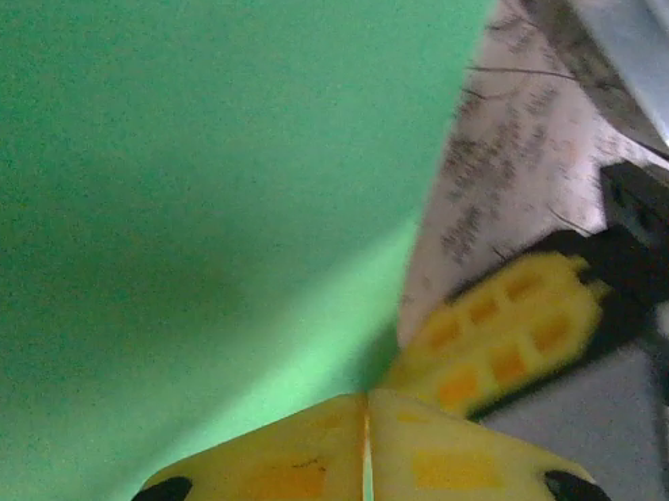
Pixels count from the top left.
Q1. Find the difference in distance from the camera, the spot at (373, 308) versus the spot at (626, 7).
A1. Around 5.5 centimeters

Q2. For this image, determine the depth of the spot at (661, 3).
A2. Around 7.2 centimeters

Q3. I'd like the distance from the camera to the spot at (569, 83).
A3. Around 17.0 centimeters

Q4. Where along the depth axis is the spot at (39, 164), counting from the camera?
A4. Around 7.9 centimeters

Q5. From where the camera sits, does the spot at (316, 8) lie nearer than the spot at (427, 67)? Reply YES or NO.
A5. YES

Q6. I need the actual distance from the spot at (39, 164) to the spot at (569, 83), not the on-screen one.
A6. Around 15.8 centimeters

